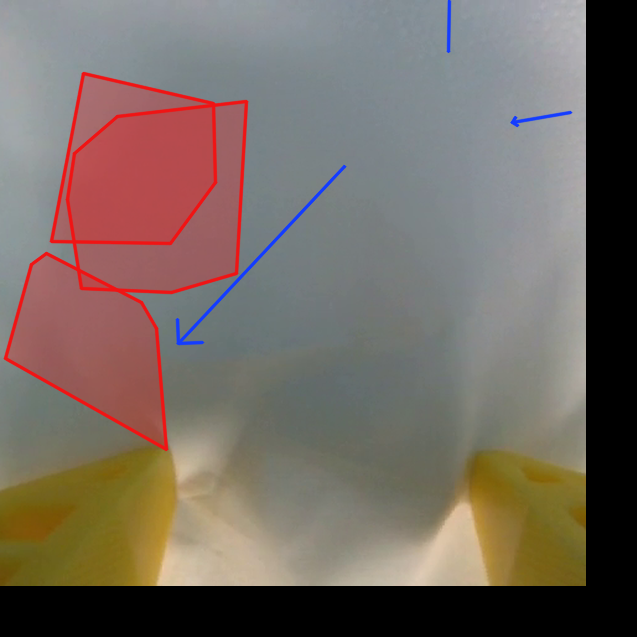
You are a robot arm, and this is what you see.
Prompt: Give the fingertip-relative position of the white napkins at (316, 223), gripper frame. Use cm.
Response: left: 0.1 cm, up: 4.7 cm, forward: 0.9 cm

